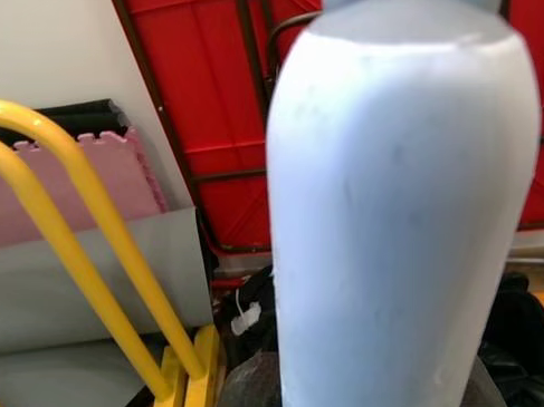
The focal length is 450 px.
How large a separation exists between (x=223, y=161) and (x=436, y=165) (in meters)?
0.892

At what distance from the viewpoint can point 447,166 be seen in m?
0.049

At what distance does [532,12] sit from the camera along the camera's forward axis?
27.24 inches

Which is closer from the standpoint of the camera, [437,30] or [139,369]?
[437,30]

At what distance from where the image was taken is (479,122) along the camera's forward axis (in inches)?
1.91

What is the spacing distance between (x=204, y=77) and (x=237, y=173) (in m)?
0.203

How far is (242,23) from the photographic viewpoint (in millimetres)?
724

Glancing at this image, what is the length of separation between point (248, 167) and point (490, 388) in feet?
2.841

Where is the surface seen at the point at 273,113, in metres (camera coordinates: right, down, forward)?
(0.000, -0.012, 0.061)

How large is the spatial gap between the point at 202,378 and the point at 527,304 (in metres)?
0.663

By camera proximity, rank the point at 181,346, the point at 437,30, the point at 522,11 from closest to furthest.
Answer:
the point at 437,30 < the point at 522,11 < the point at 181,346

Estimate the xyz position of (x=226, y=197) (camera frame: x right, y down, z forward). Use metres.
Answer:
(-0.097, -0.011, 0.982)

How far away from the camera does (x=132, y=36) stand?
0.798 metres

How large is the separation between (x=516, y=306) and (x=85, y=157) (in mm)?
709

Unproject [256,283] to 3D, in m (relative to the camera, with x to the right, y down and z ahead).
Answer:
(-0.037, 0.198, 1.104)

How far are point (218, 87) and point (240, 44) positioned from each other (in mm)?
92

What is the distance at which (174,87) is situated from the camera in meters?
0.855

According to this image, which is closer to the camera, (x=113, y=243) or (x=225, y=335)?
(x=113, y=243)

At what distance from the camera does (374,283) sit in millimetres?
56

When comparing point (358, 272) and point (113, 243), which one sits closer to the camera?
point (358, 272)

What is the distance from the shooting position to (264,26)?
748 millimetres

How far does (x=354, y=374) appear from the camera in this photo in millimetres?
63

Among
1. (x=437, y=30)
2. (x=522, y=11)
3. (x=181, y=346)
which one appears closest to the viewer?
(x=437, y=30)
